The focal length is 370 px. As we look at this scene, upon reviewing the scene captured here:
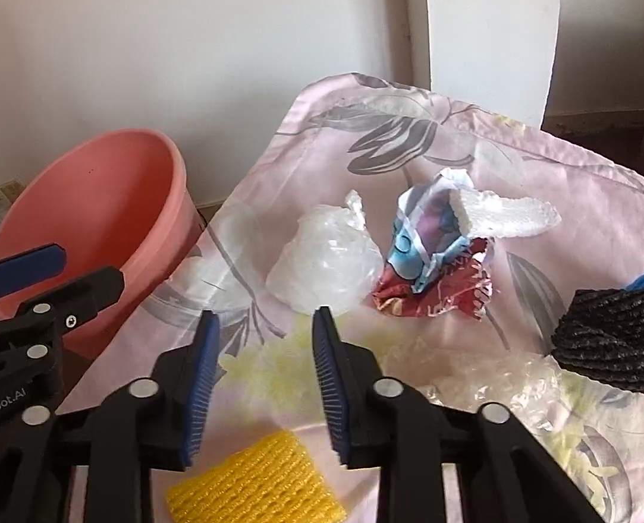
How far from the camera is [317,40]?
571 millimetres

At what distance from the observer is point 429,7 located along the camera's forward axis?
436 mm

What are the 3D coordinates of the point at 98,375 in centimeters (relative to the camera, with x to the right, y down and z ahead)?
(-14.0, 7.8, 19.7)

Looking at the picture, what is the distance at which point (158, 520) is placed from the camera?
0.495 ft

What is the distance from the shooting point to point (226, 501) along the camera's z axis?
146 millimetres

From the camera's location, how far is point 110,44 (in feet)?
1.63

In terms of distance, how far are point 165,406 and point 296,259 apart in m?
0.12

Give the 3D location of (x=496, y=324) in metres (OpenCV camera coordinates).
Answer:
(0.104, 0.039, 0.197)

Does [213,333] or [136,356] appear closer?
[213,333]

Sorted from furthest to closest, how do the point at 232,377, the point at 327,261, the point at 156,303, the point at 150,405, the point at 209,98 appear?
the point at 209,98
the point at 156,303
the point at 232,377
the point at 327,261
the point at 150,405

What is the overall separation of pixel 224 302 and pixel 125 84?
0.59m

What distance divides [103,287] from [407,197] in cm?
17.5

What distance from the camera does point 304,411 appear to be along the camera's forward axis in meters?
0.19

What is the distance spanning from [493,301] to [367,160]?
0.15 metres

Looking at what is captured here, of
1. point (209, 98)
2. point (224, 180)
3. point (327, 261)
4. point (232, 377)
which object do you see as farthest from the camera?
point (224, 180)

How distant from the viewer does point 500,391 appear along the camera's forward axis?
0.14m

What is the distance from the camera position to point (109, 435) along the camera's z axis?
60 mm

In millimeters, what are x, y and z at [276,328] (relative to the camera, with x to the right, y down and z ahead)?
(-27, 40, 215)

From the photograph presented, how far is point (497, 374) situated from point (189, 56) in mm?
666

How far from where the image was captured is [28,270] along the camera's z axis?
144 millimetres

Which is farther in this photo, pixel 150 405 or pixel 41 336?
pixel 41 336

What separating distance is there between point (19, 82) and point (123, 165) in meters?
0.51
